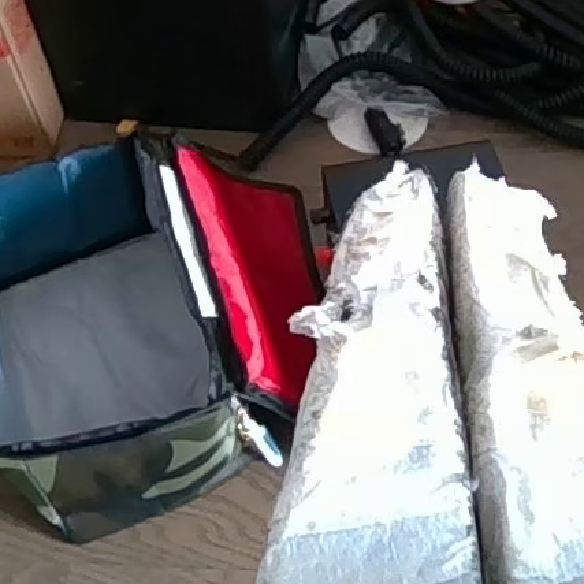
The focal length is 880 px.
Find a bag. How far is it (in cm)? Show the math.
Position in the image: (114, 361)
Endpoints: (58, 529), (165, 137)
Span in pixels = sqrt((165 - 58)^2 + (529 - 137)^2) = 406 px
True span ≈ 35.1 cm
Distance from the camera = focal length * true span / span in pixels = 880 * 35.1 / 406 = 76.1 cm
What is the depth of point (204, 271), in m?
0.729
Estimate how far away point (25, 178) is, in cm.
78.9
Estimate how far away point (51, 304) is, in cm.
87.6
